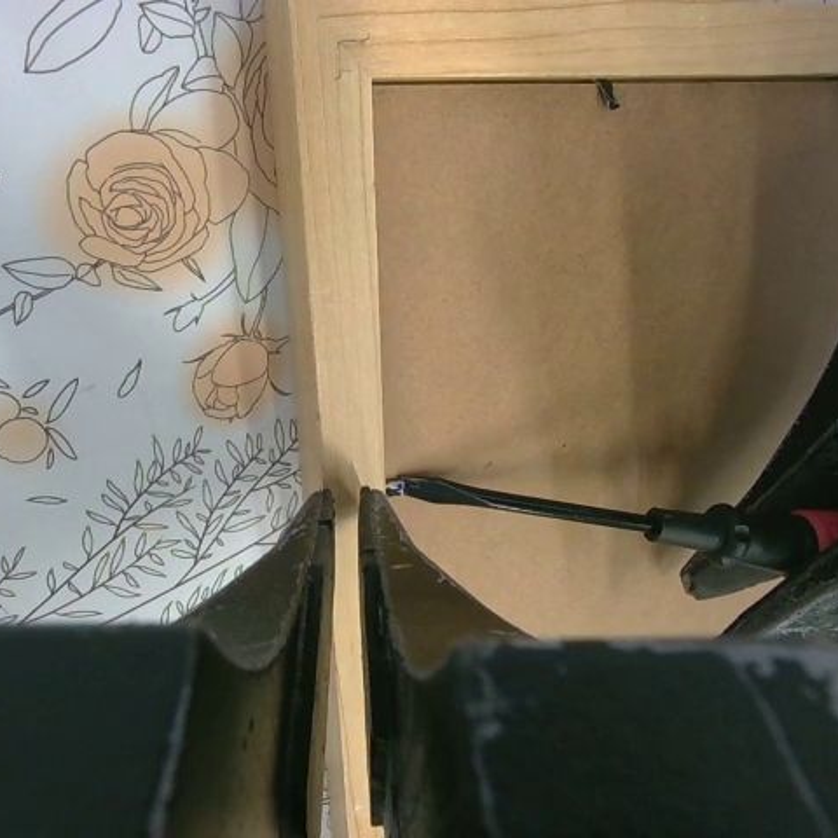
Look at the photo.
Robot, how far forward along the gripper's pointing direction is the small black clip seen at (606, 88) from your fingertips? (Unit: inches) 3.1 inches
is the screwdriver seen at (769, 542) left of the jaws nope
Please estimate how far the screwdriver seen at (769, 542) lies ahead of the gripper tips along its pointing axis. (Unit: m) 0.013 meters
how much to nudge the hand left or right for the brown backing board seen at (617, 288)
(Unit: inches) right by 2.8 inches
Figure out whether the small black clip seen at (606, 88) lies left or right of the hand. right
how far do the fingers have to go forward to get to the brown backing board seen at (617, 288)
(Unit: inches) 2.4 inches
